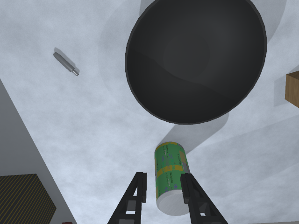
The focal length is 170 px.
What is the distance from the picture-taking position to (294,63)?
11.39 inches

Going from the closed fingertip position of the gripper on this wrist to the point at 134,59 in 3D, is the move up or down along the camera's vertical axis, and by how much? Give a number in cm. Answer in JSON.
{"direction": "up", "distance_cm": 11.5}

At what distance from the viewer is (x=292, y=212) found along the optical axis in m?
0.501

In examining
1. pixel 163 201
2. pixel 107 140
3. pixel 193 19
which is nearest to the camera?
pixel 193 19

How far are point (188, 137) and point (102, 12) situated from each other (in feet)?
0.887

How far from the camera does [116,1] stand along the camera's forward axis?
0.245 m

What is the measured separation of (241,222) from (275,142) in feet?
1.004

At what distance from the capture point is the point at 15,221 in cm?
141.5

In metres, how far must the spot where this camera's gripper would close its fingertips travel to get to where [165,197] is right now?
0.186

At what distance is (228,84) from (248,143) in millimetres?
168

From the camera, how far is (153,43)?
0.263m

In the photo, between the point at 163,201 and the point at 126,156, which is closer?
the point at 163,201

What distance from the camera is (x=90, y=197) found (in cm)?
46.1

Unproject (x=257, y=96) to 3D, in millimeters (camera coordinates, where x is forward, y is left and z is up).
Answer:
(319, -197, 29)

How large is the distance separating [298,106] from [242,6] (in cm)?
19.7

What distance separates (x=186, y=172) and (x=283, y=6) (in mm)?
289

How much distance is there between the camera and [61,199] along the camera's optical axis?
190.4 centimetres

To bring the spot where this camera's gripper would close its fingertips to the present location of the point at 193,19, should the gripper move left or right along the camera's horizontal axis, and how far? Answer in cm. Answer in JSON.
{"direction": "right", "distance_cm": 5.4}

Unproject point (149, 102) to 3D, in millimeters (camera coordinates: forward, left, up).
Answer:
(279, 0, 16)

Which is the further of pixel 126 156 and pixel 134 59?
pixel 126 156

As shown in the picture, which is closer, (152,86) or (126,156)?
(152,86)

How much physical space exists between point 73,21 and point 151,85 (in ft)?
0.487

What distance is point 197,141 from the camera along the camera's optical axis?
370mm

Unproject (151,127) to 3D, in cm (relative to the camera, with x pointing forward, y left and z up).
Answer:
(35.1, -0.4, -3.1)

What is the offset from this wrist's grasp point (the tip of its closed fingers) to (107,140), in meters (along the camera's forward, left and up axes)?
(0.261, 0.095, -0.022)

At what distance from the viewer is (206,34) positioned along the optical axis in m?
0.263

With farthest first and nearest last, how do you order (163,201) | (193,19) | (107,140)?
1. (107,140)
2. (163,201)
3. (193,19)
